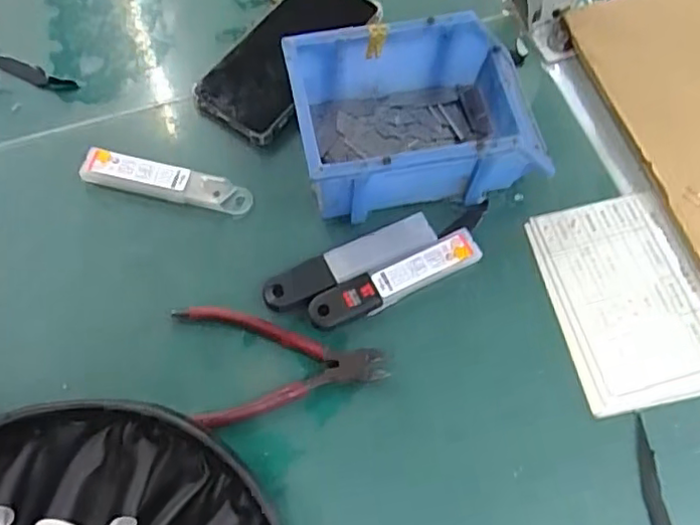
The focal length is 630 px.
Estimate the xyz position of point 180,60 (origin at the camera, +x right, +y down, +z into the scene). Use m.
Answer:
(-0.141, -0.168, 0.529)

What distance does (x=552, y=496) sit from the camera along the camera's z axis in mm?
397

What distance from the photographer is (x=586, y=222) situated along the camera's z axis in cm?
47.7

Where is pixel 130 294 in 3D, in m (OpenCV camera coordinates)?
(-0.154, 0.022, 0.443)

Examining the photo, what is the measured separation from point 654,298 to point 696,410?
82mm

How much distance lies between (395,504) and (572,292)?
7.60 inches

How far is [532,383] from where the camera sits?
432 millimetres

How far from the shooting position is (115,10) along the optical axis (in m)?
0.55

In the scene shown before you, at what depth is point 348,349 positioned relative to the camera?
0.43 metres

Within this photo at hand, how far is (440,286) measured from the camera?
454 mm

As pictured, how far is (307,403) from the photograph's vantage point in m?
0.42

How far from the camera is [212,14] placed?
54.3 cm

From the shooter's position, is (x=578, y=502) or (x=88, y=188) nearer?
(x=578, y=502)

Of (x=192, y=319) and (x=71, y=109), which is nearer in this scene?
(x=192, y=319)

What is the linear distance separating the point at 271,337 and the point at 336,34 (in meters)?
0.22

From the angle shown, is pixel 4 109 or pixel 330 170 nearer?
pixel 330 170

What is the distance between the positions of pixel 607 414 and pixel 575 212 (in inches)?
5.96

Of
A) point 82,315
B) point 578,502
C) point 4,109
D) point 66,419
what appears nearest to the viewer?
point 66,419

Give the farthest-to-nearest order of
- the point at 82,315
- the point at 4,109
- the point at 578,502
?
the point at 4,109 > the point at 82,315 > the point at 578,502

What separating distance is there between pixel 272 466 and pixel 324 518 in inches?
1.78

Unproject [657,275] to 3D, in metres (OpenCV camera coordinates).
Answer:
(0.224, 0.009, 0.462)

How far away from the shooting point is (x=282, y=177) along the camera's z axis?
0.48 m

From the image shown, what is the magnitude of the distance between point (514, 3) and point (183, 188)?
1.081 feet
